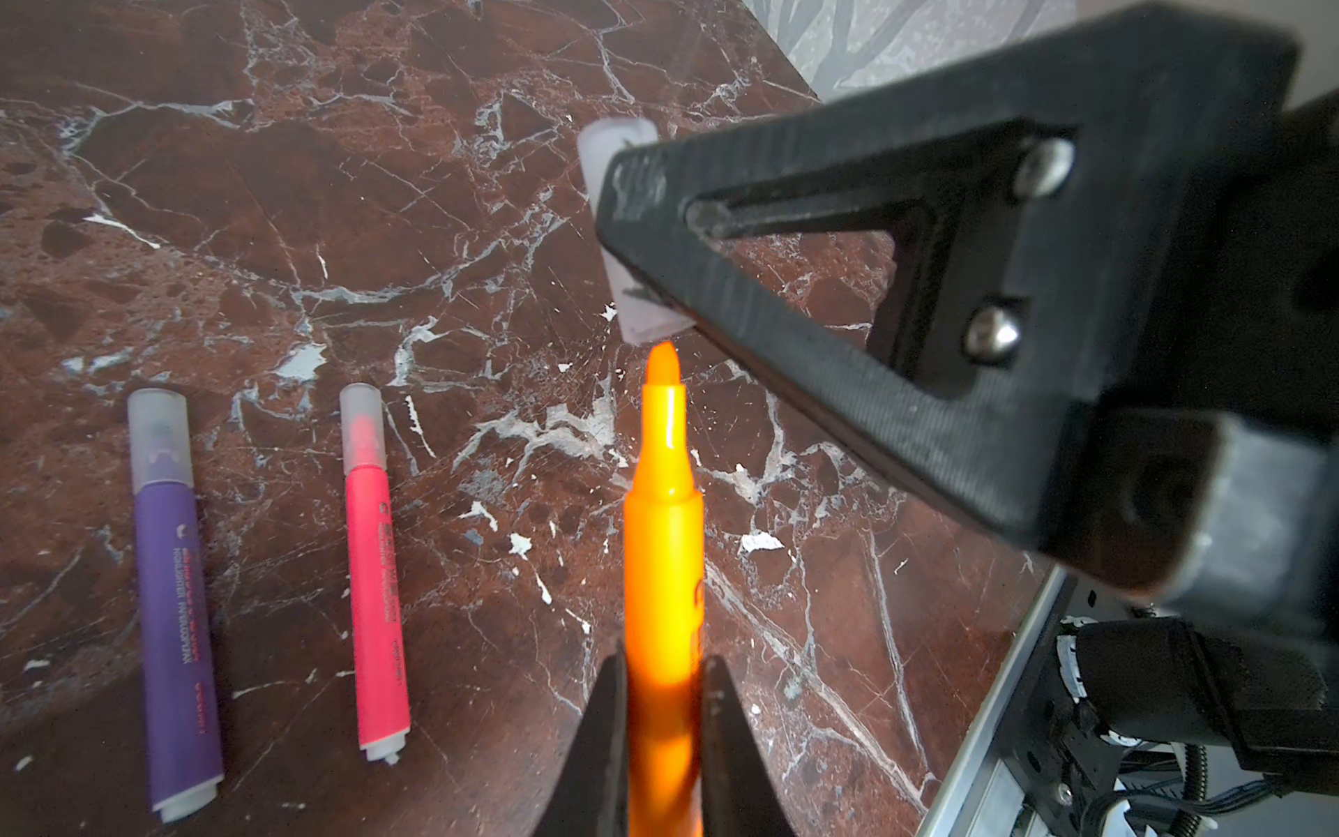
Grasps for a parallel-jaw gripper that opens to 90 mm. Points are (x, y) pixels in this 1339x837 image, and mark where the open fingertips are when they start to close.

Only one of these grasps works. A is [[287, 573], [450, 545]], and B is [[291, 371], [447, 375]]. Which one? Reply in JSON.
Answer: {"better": "A", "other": "misses"}

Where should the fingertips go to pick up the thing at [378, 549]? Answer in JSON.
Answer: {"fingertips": [[317, 564], [424, 541]]}

